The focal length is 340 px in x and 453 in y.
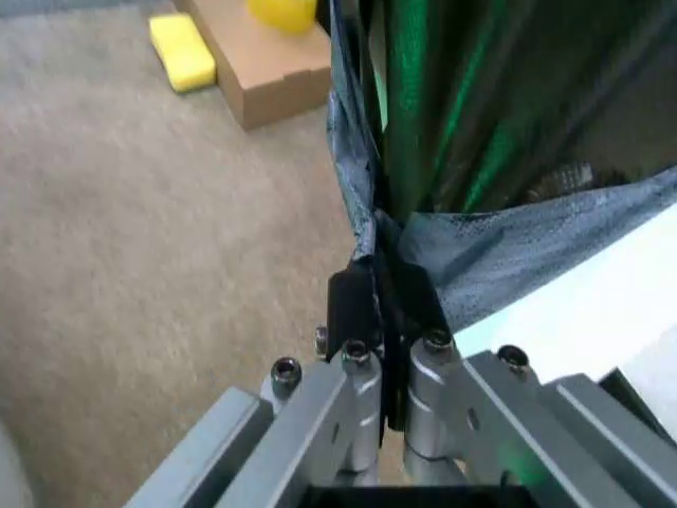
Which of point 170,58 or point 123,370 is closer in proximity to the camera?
point 123,370

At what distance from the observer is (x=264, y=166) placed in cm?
49.9

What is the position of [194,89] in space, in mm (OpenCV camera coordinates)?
(-213, -192, 522)

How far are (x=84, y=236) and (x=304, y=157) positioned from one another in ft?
0.969

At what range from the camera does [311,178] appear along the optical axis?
1.698 feet

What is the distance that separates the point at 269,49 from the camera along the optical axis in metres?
0.527

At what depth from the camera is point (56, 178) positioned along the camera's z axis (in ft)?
1.306

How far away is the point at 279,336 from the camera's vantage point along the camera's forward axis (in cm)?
38.5

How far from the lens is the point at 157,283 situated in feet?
1.219

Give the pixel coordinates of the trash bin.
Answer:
[592,318]

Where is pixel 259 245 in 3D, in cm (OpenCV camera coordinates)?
(-9.3, -1.1, 43.4)

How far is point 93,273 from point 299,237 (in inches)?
9.15

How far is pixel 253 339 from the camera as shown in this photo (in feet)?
1.228

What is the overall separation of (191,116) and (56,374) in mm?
303

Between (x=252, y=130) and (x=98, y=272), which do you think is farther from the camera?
(x=252, y=130)

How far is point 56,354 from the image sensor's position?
31.7 cm

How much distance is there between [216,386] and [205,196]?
0.635ft
